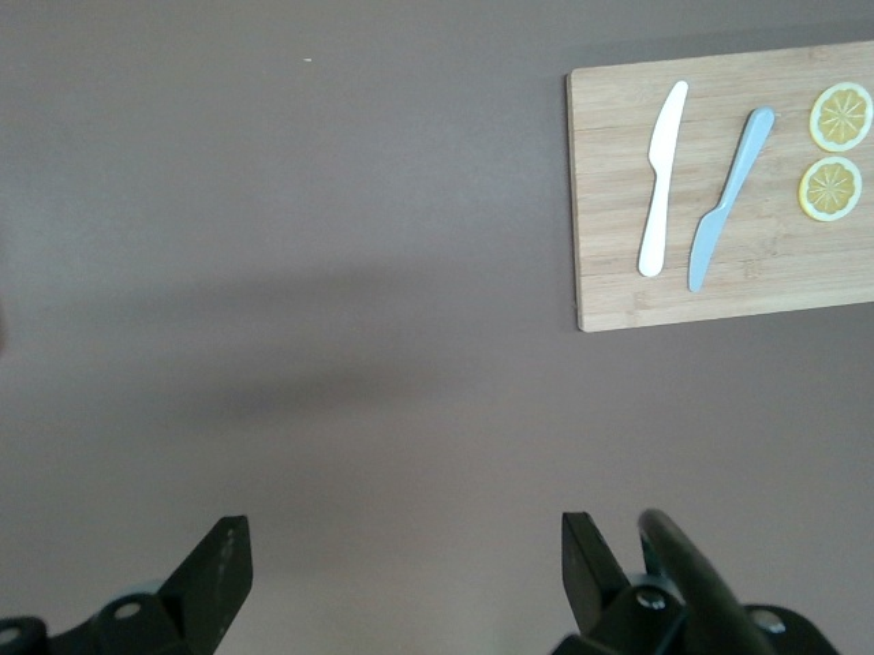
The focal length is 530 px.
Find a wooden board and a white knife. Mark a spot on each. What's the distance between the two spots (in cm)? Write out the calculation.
Wooden board: at (779, 259), depth ≈ 50.1 cm
White knife: at (663, 146), depth ≈ 47.3 cm
Offset across the image ≈ 15.8 cm
Depth offset = 50.1 - 47.3 = 2.8 cm
Total distance = √(offset across the image² + depth offset²) = √(15.8² + 2.8²) = 16.0 cm
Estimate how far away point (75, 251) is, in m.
0.48
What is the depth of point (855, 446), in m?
0.56
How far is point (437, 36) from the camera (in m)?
0.46
